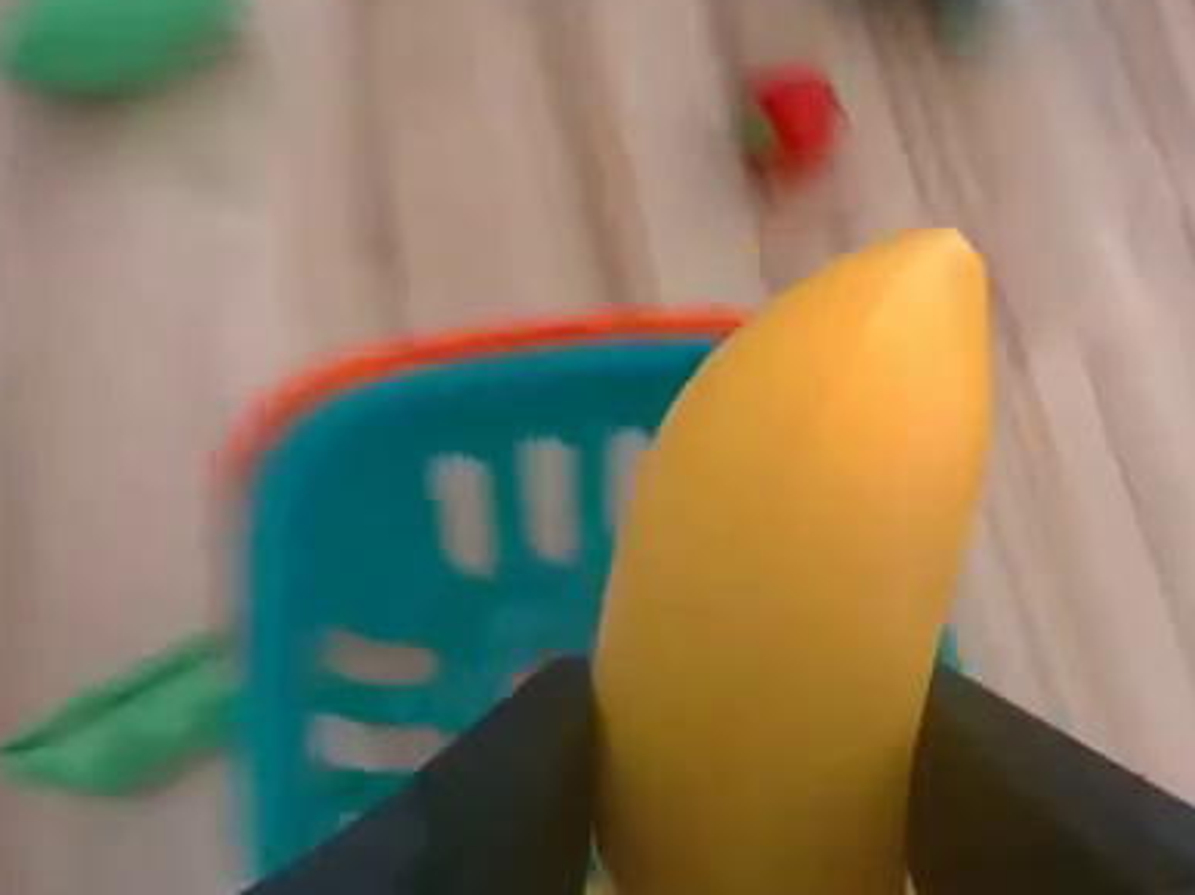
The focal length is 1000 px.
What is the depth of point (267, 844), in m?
0.21
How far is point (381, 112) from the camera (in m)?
0.39
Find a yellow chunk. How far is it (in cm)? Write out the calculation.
Position in the image: (807, 482)
Endpoints: (599, 635), (935, 656)
Size in the image = √((935 - 599)² + (656 - 635)²) = 337 px
True size ≈ 3.1 cm
Depth = focal length · true size / size in the image = 1000 · 3.1 / 337 = 9.2 cm
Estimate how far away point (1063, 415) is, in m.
0.38
